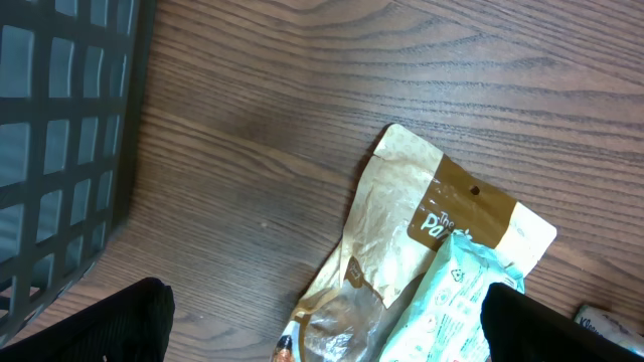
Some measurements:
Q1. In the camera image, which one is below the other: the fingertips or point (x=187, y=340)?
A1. In the camera image, point (x=187, y=340) is below the fingertips.

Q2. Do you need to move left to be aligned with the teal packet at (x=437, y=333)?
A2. no

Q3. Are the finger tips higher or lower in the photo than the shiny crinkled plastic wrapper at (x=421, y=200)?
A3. The finger tips are lower in the photo.

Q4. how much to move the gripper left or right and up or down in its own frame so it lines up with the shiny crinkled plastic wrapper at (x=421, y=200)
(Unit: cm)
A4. It's 6.6 cm right and 3.6 cm down.

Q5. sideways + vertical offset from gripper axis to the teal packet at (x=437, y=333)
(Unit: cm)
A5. It's 7.6 cm right and 11.2 cm down in the gripper's frame.

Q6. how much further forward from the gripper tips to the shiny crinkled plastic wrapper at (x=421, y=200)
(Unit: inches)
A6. 4.8 in or so.

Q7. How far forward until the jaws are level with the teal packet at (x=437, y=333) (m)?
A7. Looks like 0.078 m.

